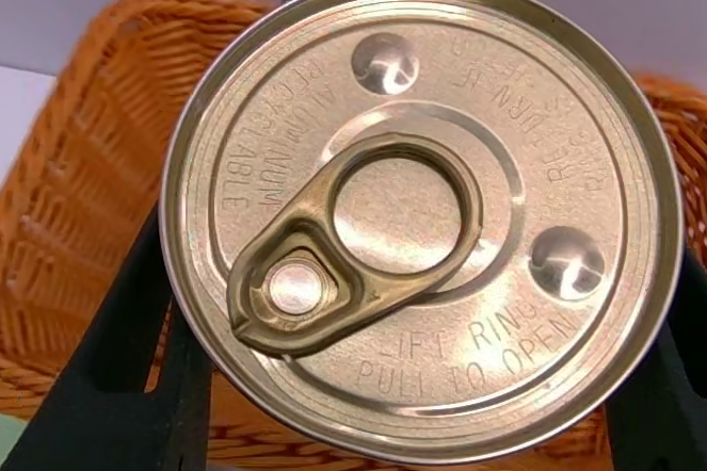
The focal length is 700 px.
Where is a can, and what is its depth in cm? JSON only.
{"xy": [421, 201], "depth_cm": 9.5}
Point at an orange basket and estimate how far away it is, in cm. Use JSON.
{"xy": [80, 188], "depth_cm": 29.5}
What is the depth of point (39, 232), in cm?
27.3
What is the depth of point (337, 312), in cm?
9.0
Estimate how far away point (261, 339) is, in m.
0.089
